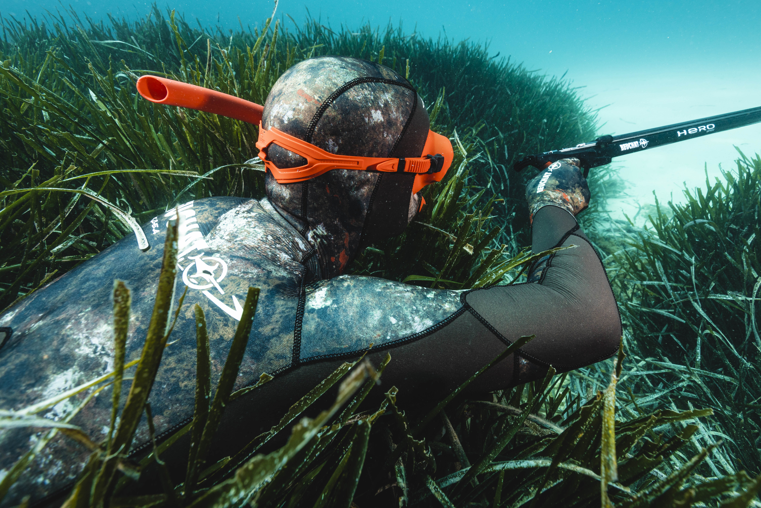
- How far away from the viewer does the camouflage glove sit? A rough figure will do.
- 604 mm
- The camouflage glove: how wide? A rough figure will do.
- 106 mm
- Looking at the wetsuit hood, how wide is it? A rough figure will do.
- 223 mm
